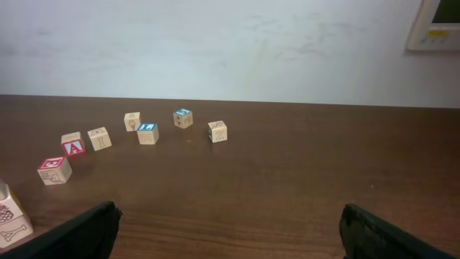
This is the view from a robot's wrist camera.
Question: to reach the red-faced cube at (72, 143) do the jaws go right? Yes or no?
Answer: no

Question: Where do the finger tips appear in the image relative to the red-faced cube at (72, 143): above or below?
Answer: below

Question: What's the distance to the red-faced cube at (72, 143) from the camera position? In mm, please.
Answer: 410

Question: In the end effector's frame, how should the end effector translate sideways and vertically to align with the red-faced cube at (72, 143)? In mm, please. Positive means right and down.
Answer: (-277, 123)

